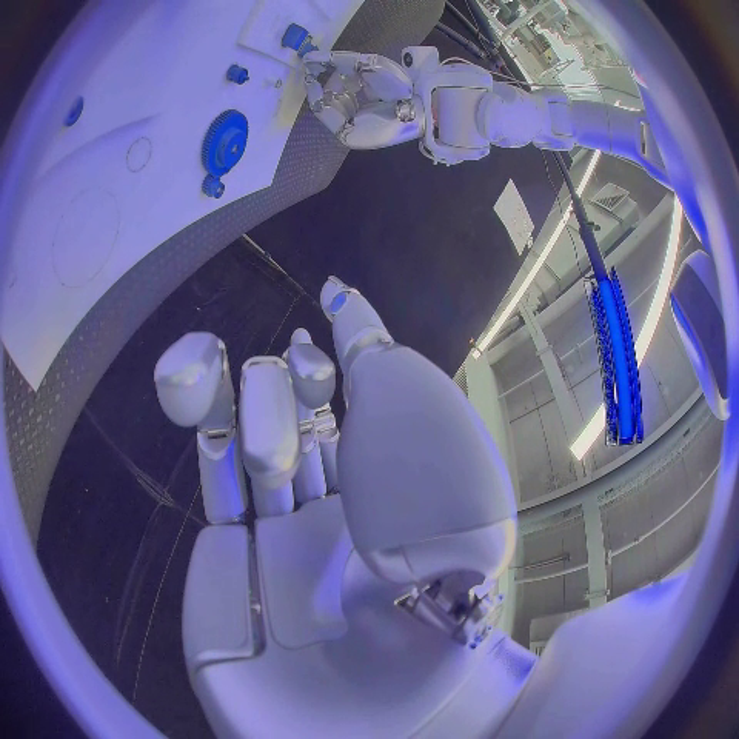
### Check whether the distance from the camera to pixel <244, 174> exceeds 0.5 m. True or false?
false

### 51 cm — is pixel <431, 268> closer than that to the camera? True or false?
false

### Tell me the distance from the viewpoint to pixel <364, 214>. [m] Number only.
0.873

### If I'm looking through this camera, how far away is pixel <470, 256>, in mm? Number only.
976

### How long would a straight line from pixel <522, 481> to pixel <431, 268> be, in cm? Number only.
255.8

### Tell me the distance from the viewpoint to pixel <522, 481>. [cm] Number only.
205.4

